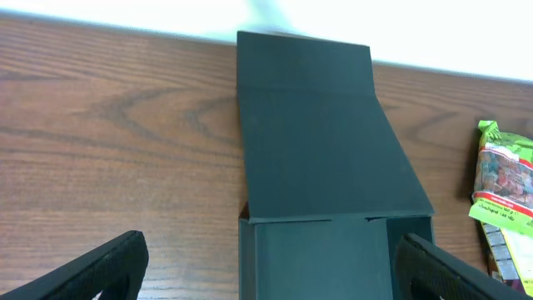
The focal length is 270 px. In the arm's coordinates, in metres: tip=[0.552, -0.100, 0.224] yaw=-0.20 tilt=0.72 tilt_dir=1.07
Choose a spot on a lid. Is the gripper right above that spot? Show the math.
Lid: pixel (330, 170)
Going straight down, the gripper lands at: (216, 221)
Error right in the picture ≈ 0.112 m
Error up in the picture ≈ 0.055 m
Picture right, in the arm's axes = (cos(yaw), sin(yaw)) = (cos(-0.20), sin(-0.20)) = (0.980, -0.199)
Picture up, in the arm's axes = (-sin(yaw), cos(yaw)) = (0.199, 0.980)
Move = error right × picture right + error up × picture up = 0.112 × (0.980, -0.199) + 0.055 × (0.199, 0.980) = (0.121, 0.032) m
Target = tip + move = (0.552, -0.100) + (0.121, 0.032) = (0.673, -0.068) m
Length of the move = √(0.121² + 0.032²) = 0.125 m
Lined up (within 0.02 m)? 0.125 ≥ 0.02, so no
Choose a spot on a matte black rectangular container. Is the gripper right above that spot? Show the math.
Matte black rectangular container: pixel (337, 198)
Going straight down, the gripper lands at: (216, 221)
Error right in the picture ≈ 0.112 m
Error up in the picture ≈ 0.025 m
Picture right, in the arm's axes = (cos(yaw), sin(yaw)) = (cos(-0.20), sin(-0.20)) = (0.980, -0.199)
Picture up, in the arm's axes = (-sin(yaw), cos(yaw)) = (0.199, 0.980)
Move = error right × picture right + error up × picture up = 0.112 × (0.980, -0.199) + 0.025 × (0.199, 0.980) = (0.115, 0.002) m
Target = tip + move = (0.552, -0.100) + (0.115, 0.002) = (0.667, -0.098) m
Length of the move = √(0.115² + 0.002²) = 0.115 m
Lined up (within 0.02 m)? 0.115 ≥ 0.02, so no
